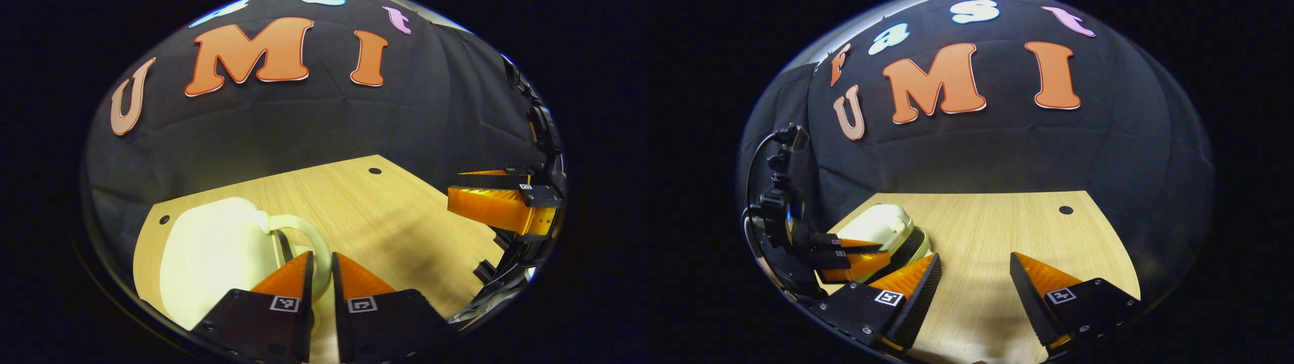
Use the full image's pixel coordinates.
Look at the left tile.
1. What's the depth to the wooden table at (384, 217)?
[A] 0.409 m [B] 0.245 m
A
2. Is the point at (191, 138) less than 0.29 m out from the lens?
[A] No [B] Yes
A
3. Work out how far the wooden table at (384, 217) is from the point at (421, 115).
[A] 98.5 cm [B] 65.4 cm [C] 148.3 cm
B
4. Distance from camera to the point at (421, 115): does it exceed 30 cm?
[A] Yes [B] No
A
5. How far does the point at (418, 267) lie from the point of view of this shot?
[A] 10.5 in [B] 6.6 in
A
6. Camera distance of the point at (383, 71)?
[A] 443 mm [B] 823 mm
A
